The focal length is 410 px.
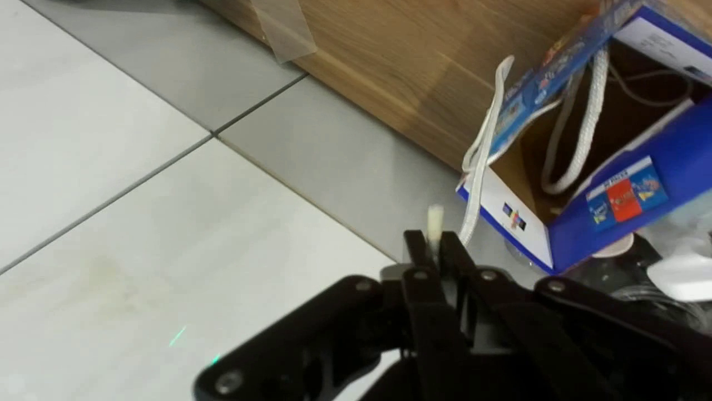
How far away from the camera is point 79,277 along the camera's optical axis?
16.15 inches

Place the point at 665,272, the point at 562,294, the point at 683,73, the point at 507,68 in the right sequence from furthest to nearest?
the point at 507,68 → the point at 665,272 → the point at 683,73 → the point at 562,294

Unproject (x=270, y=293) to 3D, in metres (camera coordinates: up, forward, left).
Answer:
(-0.105, 0.475, 0.102)

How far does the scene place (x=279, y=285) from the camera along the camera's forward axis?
485 millimetres

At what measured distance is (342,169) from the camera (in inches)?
25.56

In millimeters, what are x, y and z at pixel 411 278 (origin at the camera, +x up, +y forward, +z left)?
(-24, 127, -17)

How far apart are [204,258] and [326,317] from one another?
0.404 metres

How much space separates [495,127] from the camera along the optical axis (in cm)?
45.3

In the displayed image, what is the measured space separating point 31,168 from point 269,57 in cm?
42.9

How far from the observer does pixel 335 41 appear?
69.0cm

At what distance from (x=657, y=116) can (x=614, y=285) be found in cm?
23.6

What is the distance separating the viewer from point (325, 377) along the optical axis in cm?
10.6

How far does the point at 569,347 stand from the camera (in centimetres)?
8.9

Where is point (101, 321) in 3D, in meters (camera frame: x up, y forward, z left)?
(-0.114, 0.393, 0.246)

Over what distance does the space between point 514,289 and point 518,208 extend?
404mm

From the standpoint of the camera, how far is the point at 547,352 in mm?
87

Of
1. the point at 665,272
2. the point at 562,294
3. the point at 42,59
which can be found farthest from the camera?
the point at 42,59

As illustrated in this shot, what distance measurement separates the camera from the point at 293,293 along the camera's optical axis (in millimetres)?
484

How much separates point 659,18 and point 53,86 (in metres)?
0.677

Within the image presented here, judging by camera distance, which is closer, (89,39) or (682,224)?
(682,224)

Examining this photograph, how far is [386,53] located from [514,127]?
31.6 cm
